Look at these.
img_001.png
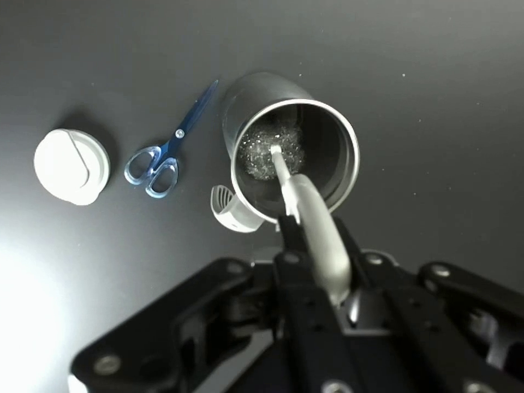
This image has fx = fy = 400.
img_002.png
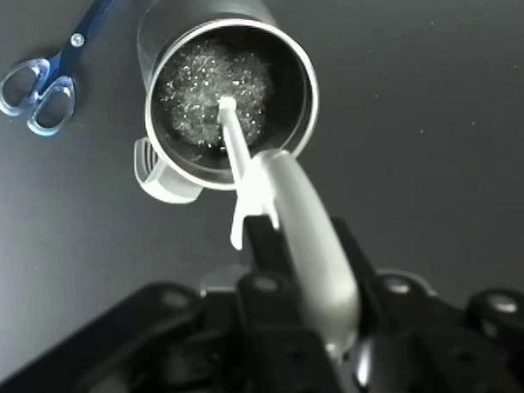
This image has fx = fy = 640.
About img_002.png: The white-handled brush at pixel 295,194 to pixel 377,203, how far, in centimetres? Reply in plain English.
It's about 46.8 centimeters.

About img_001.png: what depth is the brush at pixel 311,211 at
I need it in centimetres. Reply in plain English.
The camera is 15.7 centimeters from the brush at pixel 311,211.

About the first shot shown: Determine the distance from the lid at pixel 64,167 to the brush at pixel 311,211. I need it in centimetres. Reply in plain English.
It's about 39.9 centimeters.

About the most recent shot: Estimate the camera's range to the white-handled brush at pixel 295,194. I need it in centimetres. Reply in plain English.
16.1 centimeters.

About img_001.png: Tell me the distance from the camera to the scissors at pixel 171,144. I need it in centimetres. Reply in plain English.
It's roughly 47.7 centimeters from the lens.

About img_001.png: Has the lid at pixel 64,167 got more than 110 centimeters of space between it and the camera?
nope

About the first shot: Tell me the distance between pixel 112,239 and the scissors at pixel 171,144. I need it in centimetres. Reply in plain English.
roughly 15.4 centimeters

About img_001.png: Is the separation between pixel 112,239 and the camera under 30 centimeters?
nope

